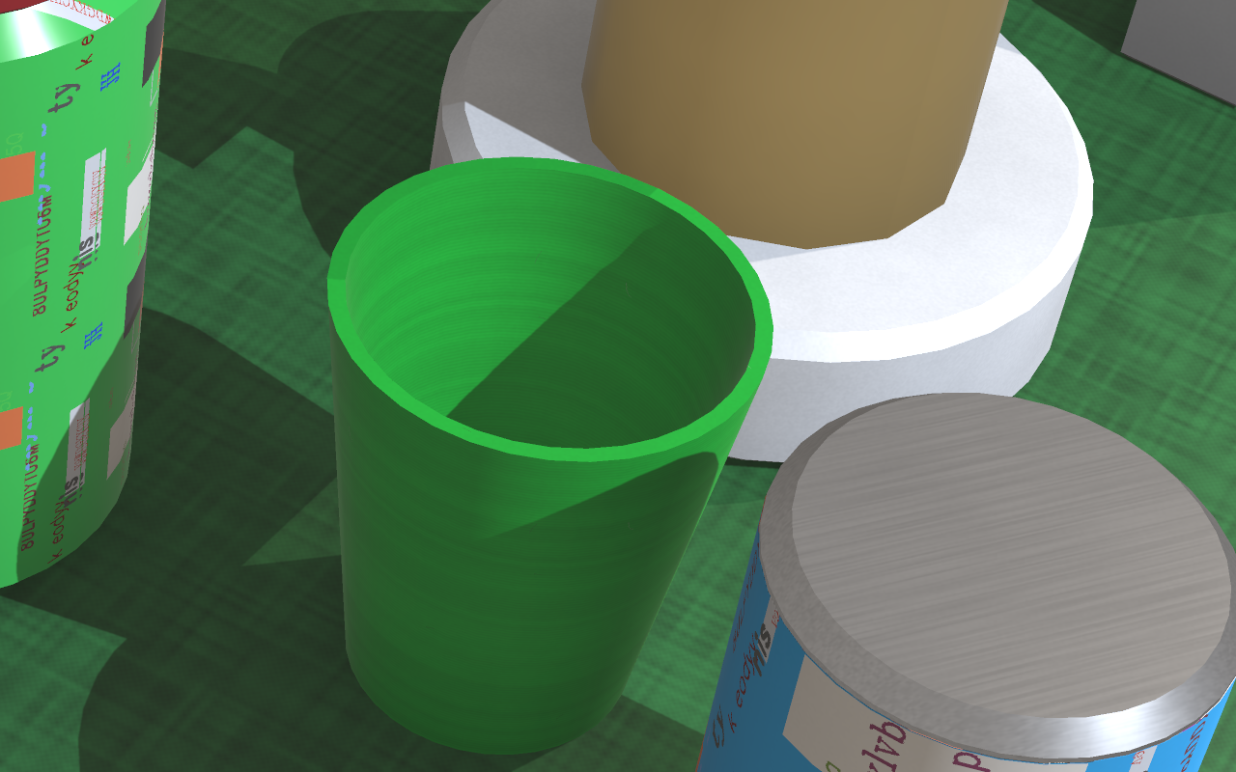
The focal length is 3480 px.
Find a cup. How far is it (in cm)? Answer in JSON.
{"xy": [541, 349], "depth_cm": 62.1}
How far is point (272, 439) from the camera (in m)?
0.66
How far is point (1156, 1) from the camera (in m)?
0.78
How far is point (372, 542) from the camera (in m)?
0.58
